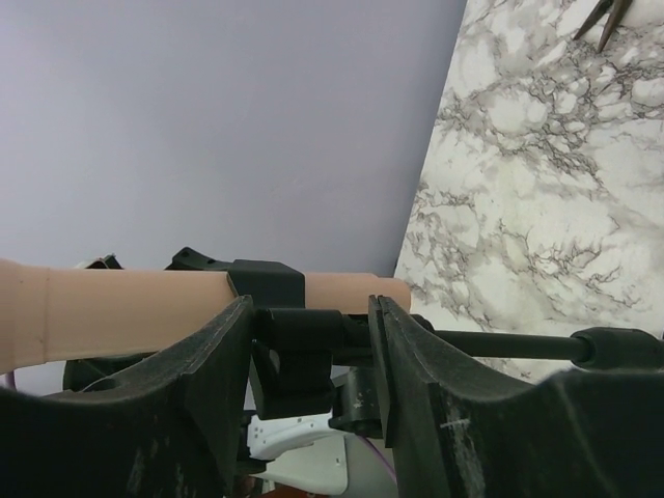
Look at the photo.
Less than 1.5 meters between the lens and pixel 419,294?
Yep
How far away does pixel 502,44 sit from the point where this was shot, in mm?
547 millimeters
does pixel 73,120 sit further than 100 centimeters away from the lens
Nope
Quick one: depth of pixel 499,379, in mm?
73 millimeters
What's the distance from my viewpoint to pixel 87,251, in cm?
69.1 centimeters
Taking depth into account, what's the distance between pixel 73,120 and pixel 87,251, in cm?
21.4 centimeters
